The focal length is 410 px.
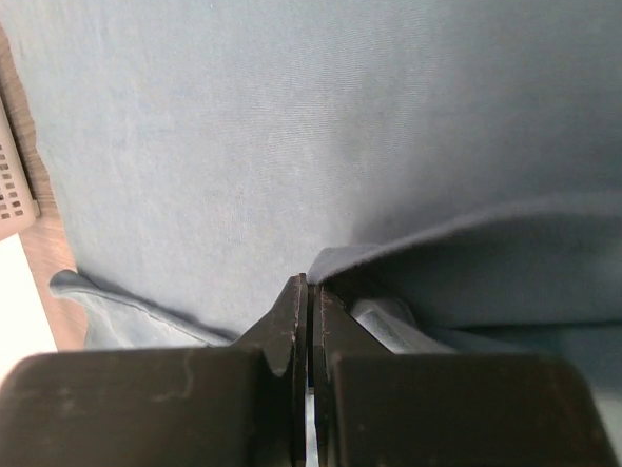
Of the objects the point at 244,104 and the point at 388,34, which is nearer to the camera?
the point at 388,34

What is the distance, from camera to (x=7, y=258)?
0.627m

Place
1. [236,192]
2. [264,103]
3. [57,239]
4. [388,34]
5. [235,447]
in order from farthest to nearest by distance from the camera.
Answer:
[57,239], [236,192], [264,103], [388,34], [235,447]

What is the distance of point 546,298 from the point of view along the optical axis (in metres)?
0.127

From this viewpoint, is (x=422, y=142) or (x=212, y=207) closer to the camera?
(x=422, y=142)

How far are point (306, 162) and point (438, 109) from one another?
0.065 metres

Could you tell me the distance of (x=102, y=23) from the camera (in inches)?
10.58

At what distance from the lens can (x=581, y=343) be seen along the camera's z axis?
12.4 cm

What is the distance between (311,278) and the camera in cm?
13.8

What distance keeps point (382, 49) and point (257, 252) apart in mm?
123

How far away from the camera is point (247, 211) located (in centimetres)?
22.1

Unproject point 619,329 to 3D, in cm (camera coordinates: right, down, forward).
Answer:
(9.0, 2.8, 11.6)

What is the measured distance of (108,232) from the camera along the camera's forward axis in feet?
1.197

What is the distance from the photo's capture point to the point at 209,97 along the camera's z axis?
21.6cm

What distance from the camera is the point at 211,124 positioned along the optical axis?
0.727 ft

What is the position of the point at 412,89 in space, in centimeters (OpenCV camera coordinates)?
(3.5, -4.9, 14.0)

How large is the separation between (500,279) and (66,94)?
1.176ft

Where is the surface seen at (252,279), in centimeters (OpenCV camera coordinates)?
(-3.3, 2.6, 23.6)

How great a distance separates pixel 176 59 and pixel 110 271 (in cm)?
23.8

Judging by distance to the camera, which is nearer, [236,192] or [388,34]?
[388,34]

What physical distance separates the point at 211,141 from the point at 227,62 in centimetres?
4.4

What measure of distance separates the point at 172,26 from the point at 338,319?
0.195 m

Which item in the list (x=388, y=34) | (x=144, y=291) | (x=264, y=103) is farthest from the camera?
(x=144, y=291)
